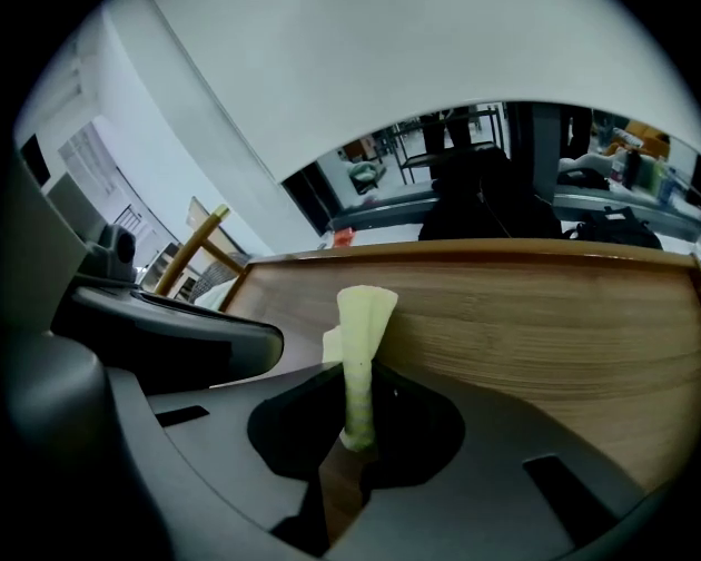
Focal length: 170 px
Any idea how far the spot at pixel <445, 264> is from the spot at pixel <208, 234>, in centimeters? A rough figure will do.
40
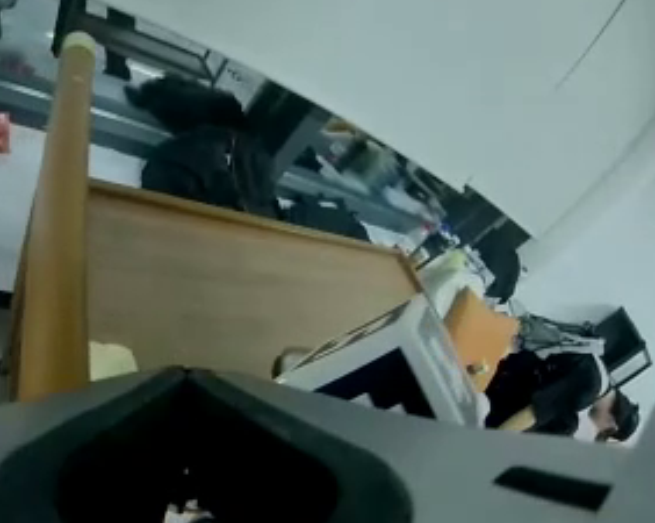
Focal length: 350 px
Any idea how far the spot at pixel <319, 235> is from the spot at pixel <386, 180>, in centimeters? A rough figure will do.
144
